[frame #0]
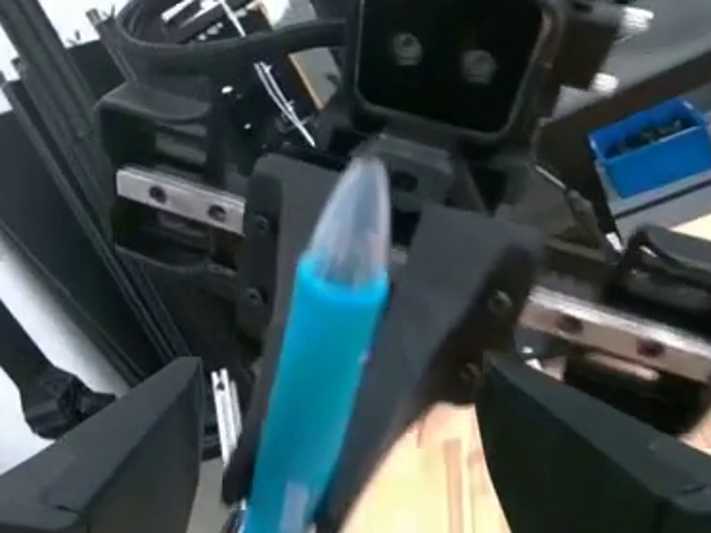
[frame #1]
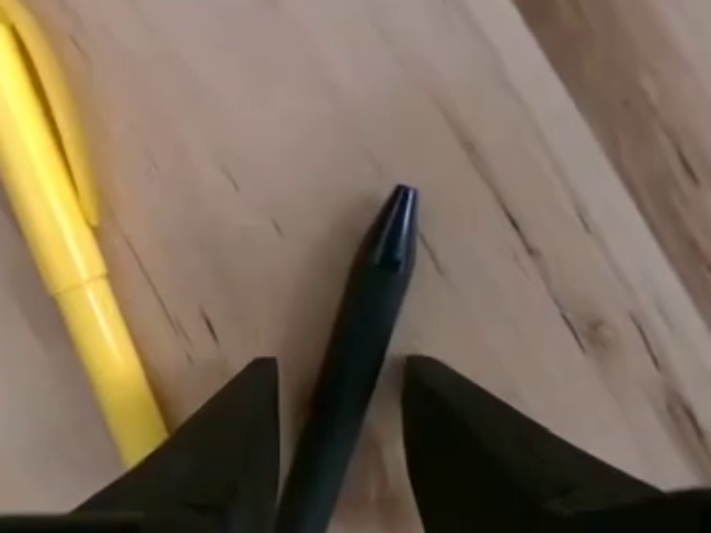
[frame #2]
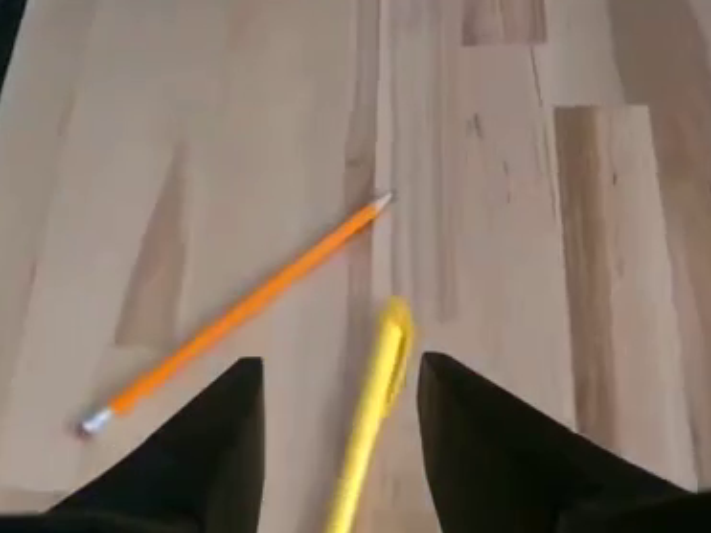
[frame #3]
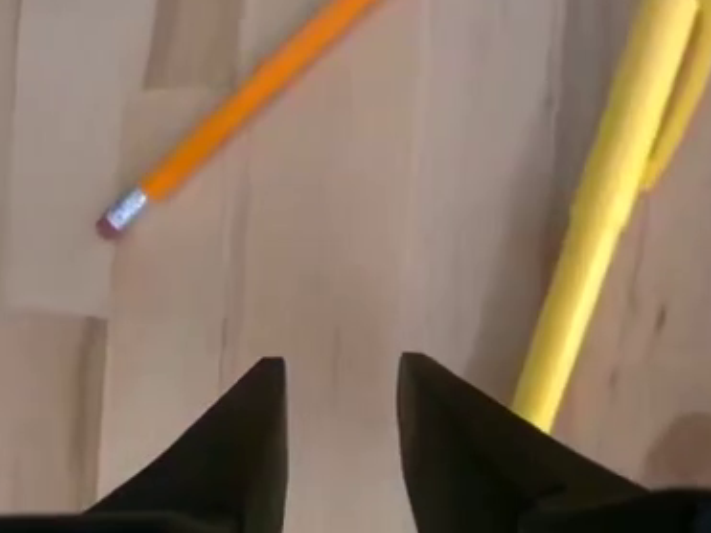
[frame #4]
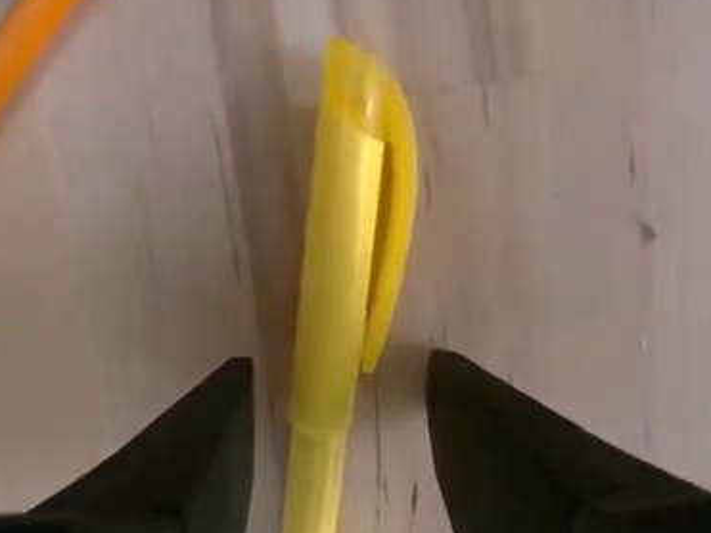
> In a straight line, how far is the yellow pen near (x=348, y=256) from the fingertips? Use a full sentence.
The distance from the fingertips to the yellow pen near (x=348, y=256) is 4.1cm.
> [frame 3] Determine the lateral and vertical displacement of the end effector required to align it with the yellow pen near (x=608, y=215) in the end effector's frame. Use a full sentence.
The horizontal and vertical correction to target the yellow pen near (x=608, y=215) is 6.0cm right and 2.1cm up.
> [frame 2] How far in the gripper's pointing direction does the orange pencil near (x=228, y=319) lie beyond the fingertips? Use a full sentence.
The remaining forward travel before the fingers are even with the orange pencil near (x=228, y=319) is 17.5cm.
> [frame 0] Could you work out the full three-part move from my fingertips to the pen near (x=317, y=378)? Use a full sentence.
In the tool frame, the pen near (x=317, y=378) is offset from the fingertips by 0.5cm left, 0.7cm up and 1.2cm back.
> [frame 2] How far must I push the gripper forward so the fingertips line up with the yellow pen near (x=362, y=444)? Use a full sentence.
Measured along the approach axis, the fingertips are short of the yellow pen near (x=362, y=444) by 12.5cm.
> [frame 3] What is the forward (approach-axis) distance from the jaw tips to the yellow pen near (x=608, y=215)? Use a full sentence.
Counting only the direction the gripper points, the yellow pen near (x=608, y=215) is ahead of the jaw tips by 3.2cm.
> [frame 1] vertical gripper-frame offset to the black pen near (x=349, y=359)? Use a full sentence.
On the wrist cam picture, the black pen near (x=349, y=359) is away from where the fingers aim, vertically, by 1.7cm up.
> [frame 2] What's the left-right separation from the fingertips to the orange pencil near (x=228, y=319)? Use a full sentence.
With respect to the gripper tips, the lateral displacement of the orange pencil near (x=228, y=319) is 3.5cm left.
